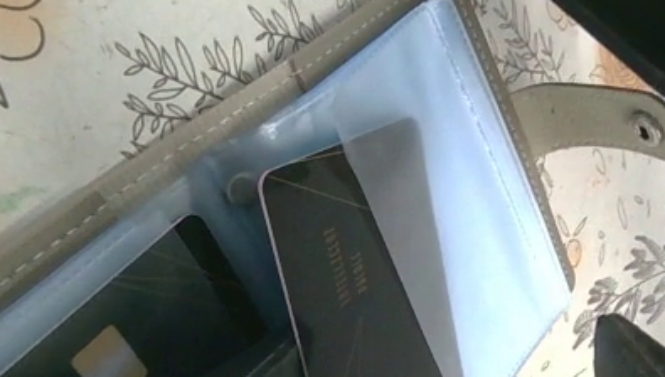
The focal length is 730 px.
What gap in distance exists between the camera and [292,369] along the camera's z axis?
121 millimetres

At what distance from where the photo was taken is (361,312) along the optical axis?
0.464 ft

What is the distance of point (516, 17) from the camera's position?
7.86 inches

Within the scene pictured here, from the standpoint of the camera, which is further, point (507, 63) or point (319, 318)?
point (507, 63)

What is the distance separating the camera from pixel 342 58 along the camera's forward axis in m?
0.160

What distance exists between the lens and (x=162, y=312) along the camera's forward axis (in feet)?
0.404

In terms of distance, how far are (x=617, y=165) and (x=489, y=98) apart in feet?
0.254

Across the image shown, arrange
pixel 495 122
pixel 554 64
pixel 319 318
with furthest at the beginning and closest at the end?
pixel 554 64 → pixel 495 122 → pixel 319 318

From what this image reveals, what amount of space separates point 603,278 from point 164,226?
0.162 meters

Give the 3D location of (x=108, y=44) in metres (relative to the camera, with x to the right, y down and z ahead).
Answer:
(-0.035, -0.023, 0.128)

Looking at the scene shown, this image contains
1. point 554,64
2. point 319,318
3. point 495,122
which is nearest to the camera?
point 319,318

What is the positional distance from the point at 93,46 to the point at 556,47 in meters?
0.138

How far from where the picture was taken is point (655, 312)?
0.262 metres

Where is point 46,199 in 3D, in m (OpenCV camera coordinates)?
(-0.043, 0.002, 0.122)

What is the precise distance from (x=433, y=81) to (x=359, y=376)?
75 mm

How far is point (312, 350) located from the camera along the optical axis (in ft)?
0.426

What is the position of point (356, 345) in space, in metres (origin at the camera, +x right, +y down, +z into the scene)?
(0.005, 0.030, 0.139)

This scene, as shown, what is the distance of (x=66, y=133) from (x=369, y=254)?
5.7 centimetres

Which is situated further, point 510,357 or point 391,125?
point 510,357

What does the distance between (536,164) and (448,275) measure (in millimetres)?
53

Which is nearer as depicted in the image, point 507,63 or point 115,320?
point 115,320

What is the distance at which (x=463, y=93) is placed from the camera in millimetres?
183

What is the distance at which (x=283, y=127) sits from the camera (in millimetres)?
149
